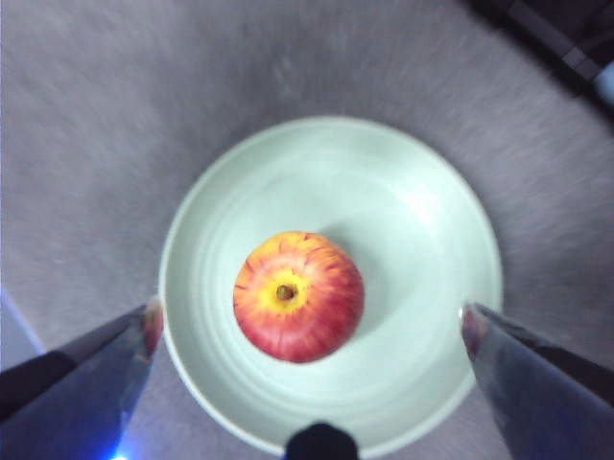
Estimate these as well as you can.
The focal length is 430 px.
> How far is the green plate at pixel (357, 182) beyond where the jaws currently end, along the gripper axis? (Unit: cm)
15.7 centimetres
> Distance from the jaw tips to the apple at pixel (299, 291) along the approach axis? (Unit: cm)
6.8 centimetres
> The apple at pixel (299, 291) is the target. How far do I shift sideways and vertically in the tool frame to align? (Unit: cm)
0.7 centimetres to the left / 3.1 centimetres down
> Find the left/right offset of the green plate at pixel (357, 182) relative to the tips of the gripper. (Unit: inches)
1.1 inches to the right
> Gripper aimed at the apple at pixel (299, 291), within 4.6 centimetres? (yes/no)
yes
